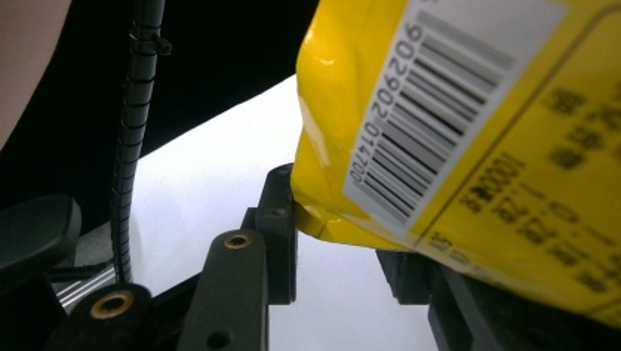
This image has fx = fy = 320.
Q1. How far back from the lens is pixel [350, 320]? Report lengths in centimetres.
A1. ~20.9cm

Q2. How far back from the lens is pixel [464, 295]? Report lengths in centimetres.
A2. ~6.1cm

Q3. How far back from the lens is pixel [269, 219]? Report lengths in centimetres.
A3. ~8.2cm

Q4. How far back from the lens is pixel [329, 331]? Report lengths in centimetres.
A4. ~20.8cm

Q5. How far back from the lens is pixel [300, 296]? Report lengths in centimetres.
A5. ~23.0cm

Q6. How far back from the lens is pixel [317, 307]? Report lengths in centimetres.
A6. ~22.1cm

